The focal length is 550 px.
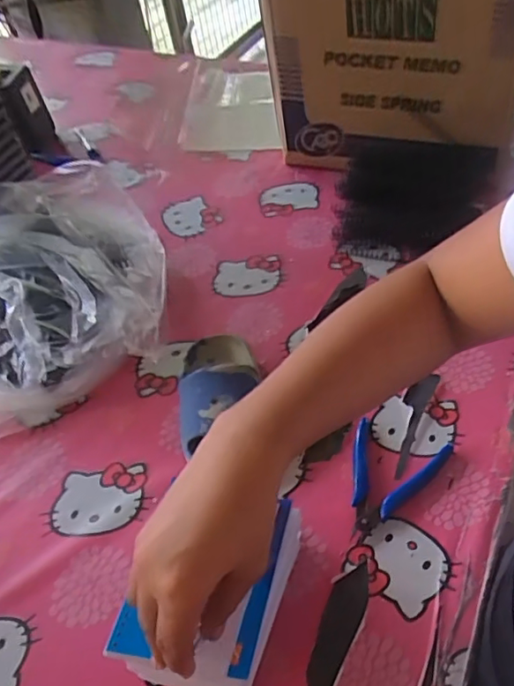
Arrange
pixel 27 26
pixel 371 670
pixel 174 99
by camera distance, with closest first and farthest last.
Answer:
pixel 371 670 → pixel 174 99 → pixel 27 26

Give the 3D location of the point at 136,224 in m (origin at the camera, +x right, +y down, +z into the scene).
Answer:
(-0.119, -0.112, 0.673)

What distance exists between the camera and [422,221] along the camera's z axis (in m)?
0.734

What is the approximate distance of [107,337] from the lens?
0.538 m

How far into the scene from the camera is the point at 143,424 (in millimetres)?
549

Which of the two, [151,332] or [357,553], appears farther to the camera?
[151,332]

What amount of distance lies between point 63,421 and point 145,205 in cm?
37.0

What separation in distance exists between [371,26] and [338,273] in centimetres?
26.7

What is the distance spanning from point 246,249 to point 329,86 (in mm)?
226

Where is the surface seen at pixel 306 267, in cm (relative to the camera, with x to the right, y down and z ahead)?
(6.9, -7.8, 69.3)

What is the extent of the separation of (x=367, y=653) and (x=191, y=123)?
817mm

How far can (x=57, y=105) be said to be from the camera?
1150 mm

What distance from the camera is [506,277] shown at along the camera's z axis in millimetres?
337

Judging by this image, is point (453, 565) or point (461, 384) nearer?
point (453, 565)

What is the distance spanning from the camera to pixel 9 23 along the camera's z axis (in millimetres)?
2262

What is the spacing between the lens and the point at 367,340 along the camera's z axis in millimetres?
342

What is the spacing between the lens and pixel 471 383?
0.516 m

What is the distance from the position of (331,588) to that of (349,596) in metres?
0.016

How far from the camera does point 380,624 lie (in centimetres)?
36.3

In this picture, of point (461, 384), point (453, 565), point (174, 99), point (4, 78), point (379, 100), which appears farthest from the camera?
point (174, 99)

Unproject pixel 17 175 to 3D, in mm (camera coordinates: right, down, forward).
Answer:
(-264, -173, 761)

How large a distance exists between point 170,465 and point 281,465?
24.5 cm

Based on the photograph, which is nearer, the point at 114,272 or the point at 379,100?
the point at 114,272
